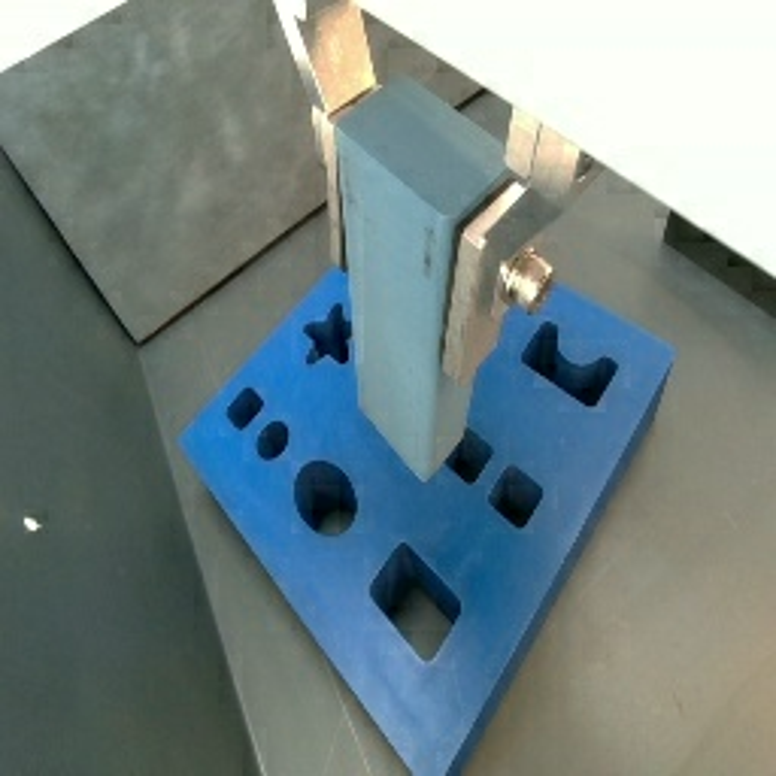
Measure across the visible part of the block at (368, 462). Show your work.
Real span ≈ 23.4 cm
Endpoints: (229, 385), (566, 572)
Span in pixels = √((566 − 229)² + (572 − 385)²) = 385 px
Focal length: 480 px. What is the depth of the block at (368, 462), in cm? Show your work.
Depth = focal length × real span ÷ span in pixels = 480 × 23.4 ÷ 385 = 29.2 cm
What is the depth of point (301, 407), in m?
0.32
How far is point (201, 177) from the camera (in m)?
0.46
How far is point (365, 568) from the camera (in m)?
0.26
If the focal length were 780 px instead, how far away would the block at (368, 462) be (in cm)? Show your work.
Depth = focal length × real span ÷ span in pixels = 780 × 23.4 ÷ 385 = 47.4 cm
